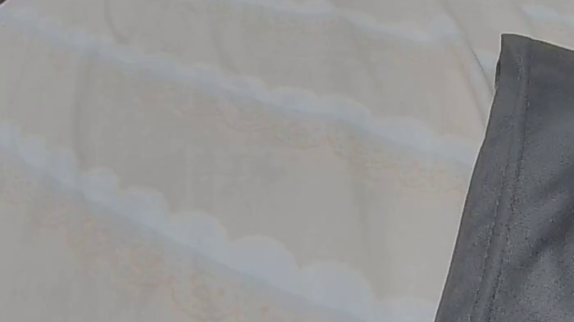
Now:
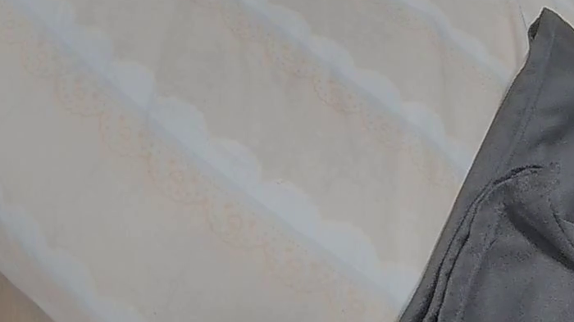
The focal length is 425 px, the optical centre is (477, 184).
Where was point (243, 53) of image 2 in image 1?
[89, 274]
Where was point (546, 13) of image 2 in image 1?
[507, 41]
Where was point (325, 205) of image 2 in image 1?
out of view
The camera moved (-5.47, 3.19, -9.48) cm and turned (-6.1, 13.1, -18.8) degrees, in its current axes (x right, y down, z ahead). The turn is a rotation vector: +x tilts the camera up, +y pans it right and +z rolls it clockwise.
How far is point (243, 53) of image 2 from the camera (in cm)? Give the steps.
Match in image 1: (89, 274)
Lens distortion: too large to triangulate
Depth by eye ≈ 17.8 cm
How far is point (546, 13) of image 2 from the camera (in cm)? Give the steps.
Match in image 1: (507, 41)
Lens distortion: too large to triangulate
Depth by eye ≈ 29.4 cm
